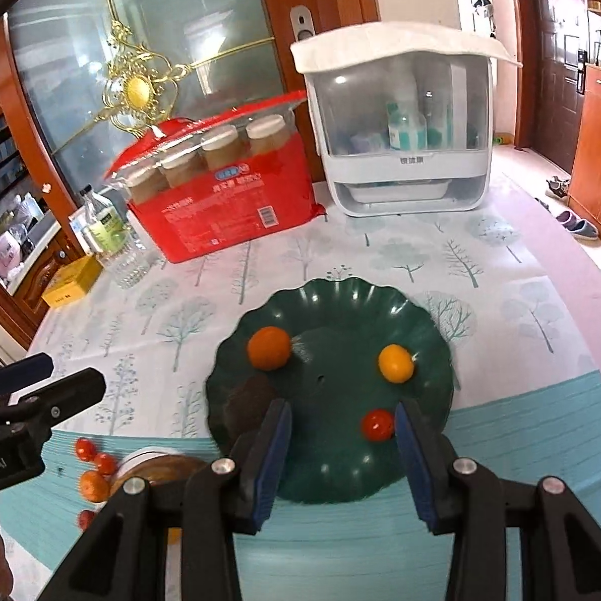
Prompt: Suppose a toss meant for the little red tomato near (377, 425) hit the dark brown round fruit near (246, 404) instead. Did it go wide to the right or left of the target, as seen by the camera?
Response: left

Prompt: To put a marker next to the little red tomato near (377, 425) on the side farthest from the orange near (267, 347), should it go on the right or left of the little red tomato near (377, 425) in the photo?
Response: right

